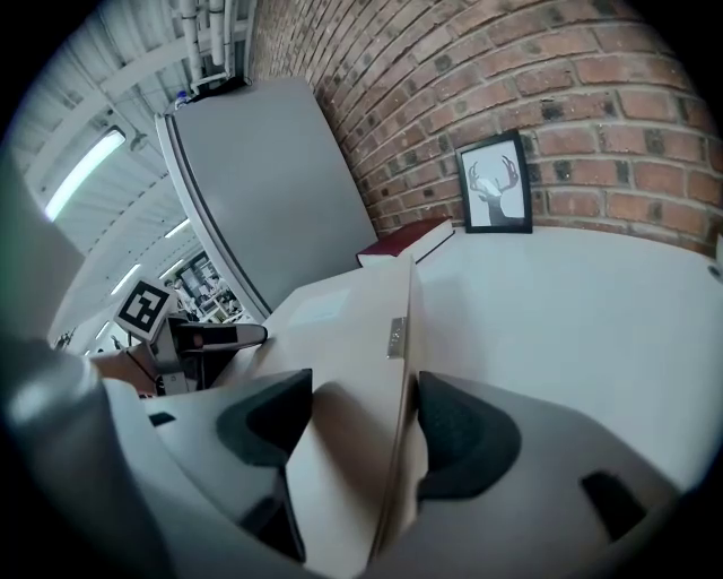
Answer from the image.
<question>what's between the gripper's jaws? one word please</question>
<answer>folder</answer>
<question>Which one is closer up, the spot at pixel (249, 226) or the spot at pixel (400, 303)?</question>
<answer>The spot at pixel (400, 303)</answer>
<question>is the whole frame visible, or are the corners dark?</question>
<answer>the corners are dark</answer>
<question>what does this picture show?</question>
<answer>a wide, fisheye view of a two-jawed gripper around a beige folder on a white surface, with a dark red book, a framed deer picture and a brick wall behind it.</answer>
